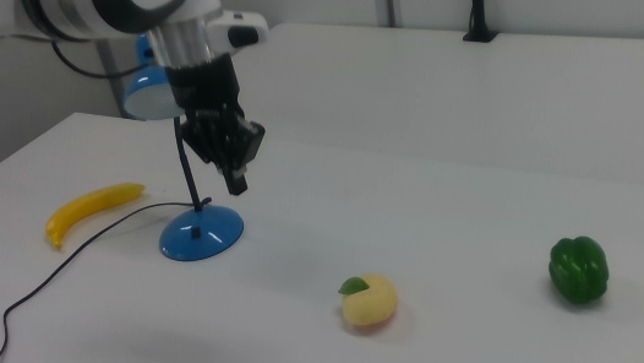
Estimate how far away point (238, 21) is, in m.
0.819
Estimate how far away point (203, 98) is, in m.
0.839
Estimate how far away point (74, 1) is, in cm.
70.2
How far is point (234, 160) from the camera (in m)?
0.889
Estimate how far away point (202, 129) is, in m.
0.883
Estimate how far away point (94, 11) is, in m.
0.698
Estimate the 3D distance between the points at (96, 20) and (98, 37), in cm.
4.0
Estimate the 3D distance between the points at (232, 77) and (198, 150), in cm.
11.4
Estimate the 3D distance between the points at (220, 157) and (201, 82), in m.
0.111
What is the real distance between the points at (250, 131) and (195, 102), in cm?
6.9
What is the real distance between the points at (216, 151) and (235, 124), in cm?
5.7
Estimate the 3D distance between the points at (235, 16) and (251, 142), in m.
0.143
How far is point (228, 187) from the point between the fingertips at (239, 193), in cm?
1.8
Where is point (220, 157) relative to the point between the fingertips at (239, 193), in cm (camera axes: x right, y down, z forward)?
-1.6, -4.3, -2.9
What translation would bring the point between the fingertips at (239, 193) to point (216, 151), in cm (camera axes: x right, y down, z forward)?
-2.1, -5.1, -3.5
